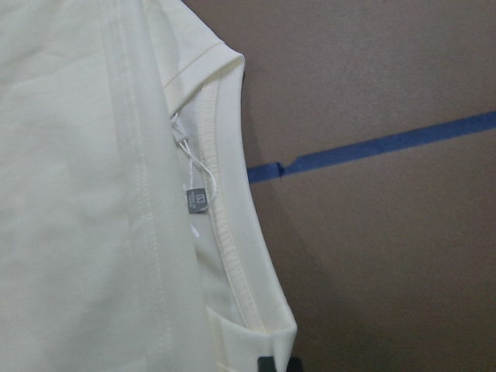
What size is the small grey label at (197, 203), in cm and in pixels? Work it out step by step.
Physical size ≈ 1.4 cm
Edge pixels: (197, 188), (197, 213)
Size in pixels = 213 − 188 = 25 px
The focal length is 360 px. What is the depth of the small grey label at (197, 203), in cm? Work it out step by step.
Depth = focal length × physical size ÷ size in pixels = 360 × 1.4 ÷ 25 = 20.2 cm
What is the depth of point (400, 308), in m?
0.18
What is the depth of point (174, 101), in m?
0.23
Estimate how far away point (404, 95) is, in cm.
21.4
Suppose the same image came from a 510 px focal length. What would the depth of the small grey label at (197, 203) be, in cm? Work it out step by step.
Depth = focal length × physical size ÷ size in pixels = 510 × 1.4 ÷ 25 = 28.6 cm
